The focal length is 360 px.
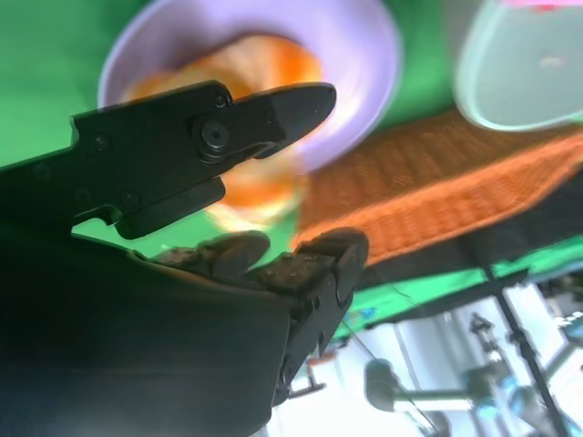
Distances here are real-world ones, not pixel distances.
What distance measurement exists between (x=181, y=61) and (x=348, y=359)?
6.583 feet

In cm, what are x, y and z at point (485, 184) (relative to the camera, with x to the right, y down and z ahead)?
(24.2, -4.2, 45.0)

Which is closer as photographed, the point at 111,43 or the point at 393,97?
the point at 111,43

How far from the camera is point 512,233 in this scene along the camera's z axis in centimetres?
85.4

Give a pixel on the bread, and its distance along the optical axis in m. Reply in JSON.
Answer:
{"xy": [265, 65], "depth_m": 0.196}

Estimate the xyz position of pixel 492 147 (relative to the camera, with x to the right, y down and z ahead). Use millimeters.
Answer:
(165, -59, 296)

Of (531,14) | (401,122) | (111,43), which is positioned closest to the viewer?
(111,43)

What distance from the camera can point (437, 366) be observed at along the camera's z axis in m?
1.79

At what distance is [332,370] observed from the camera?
198.8 cm

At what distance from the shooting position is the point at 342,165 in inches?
13.22

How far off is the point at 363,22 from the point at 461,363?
5.510 feet

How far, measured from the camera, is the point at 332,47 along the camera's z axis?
0.762 ft

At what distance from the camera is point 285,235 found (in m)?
0.50

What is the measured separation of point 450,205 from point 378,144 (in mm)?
177

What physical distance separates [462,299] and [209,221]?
3.564 feet

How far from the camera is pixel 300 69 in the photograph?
8.26 inches

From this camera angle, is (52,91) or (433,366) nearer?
(52,91)

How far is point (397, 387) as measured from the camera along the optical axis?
4.644 ft
